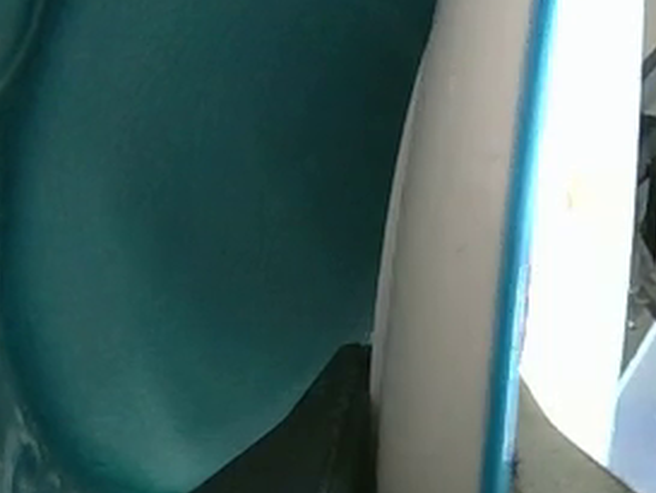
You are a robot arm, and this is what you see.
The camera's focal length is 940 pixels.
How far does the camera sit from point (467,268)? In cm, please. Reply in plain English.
Relative to the camera, point (467,268) sits at a depth of 8.1 centimeters.
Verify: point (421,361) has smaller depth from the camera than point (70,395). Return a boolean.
True
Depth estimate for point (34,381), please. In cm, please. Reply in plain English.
The camera sees point (34,381) at a depth of 14.3 centimeters.
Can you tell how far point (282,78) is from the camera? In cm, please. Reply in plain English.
As far as I can tell, point (282,78) is 17.5 centimeters from the camera.
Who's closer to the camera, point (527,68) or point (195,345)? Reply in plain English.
Depth-wise, of point (527,68) and point (195,345), the nearer is point (527,68).
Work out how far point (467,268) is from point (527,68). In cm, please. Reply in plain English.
The straight-line distance between point (467,268) and point (527,68) is 1.9 centimeters.
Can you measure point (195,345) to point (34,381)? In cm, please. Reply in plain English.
Straight-line distance, point (195,345) to point (34,381): 3.7 centimeters.
